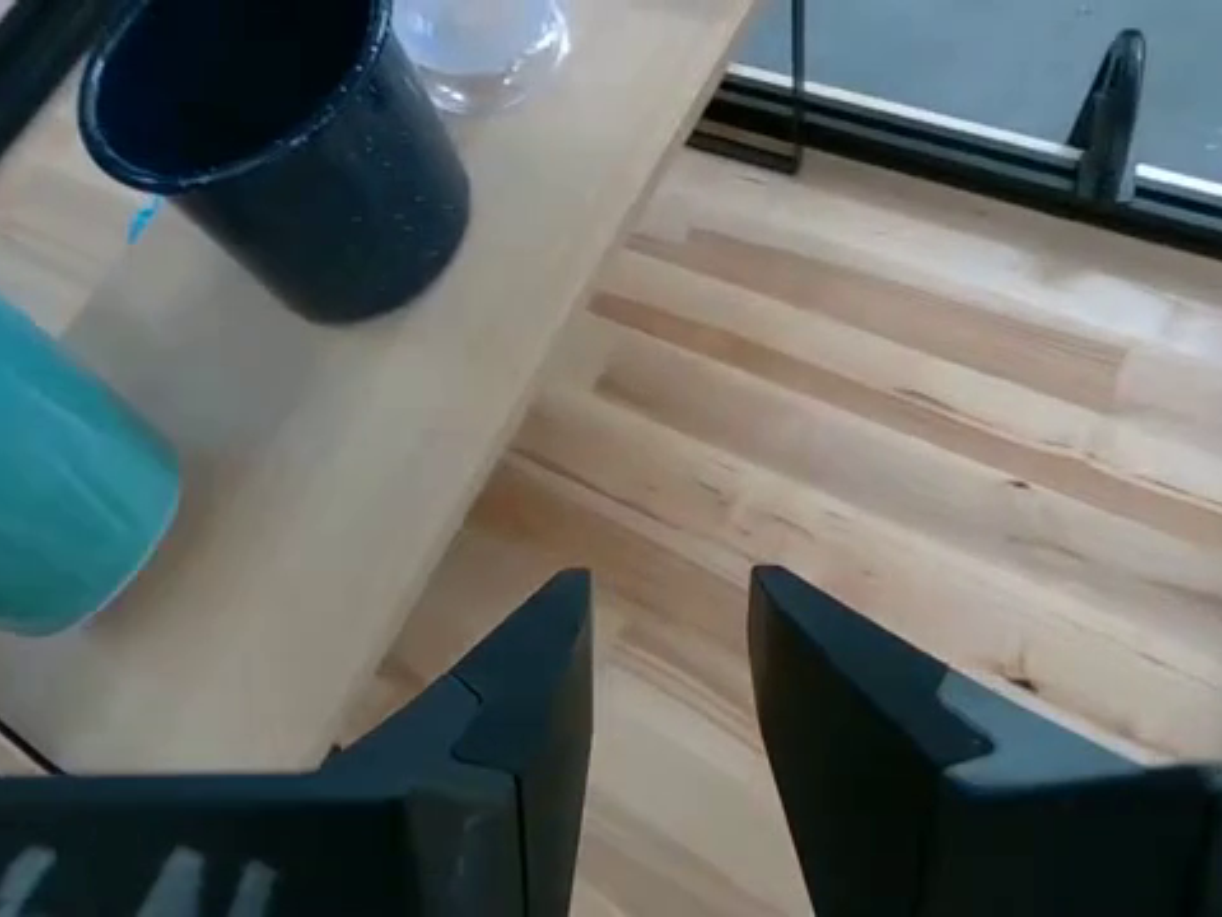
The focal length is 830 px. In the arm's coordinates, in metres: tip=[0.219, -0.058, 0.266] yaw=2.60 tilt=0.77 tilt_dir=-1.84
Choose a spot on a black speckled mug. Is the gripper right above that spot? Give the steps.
Black speckled mug: pixel (281, 154)
Going straight down, the gripper lands at: (789, 729)
Error right in the image ≈ -0.110 m
Error up in the image ≈ 0.134 m
Image right, in the arm's axes = (cos(yaw), sin(yaw)) = (cos(2.60), sin(2.60)) = (-0.857, 0.516)
Image up, in the arm's axes = (-sin(yaw), cos(yaw)) = (-0.516, -0.857)
Move = error right × image right + error up × image up = -0.110 × (-0.857, 0.516) + 0.134 × (-0.516, -0.857) = (0.025, -0.172) m
New position = tip + move = (0.219, -0.058) + (0.025, -0.172) = (0.244, -0.230) m
Distance to move = √(0.025² + (-0.172)²) = 0.174 m
Lined up (within 0.02 m)? 0.174 ≥ 0.02, so no
